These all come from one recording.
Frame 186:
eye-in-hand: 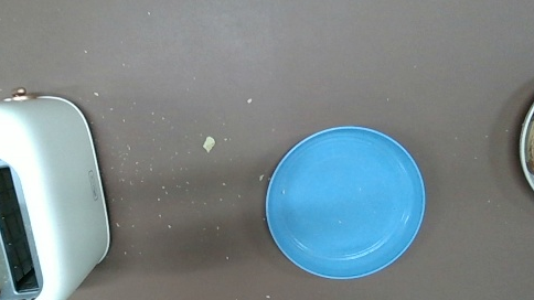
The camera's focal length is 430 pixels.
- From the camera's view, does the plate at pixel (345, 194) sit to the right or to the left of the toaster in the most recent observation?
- right
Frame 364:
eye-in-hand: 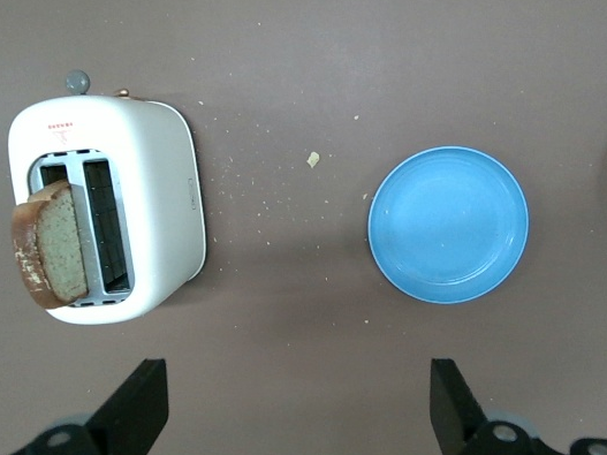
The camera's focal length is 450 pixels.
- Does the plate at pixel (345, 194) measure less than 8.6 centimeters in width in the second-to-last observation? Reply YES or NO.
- NO
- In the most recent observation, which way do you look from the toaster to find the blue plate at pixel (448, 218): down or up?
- down
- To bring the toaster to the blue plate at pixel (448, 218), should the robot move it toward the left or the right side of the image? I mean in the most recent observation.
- right
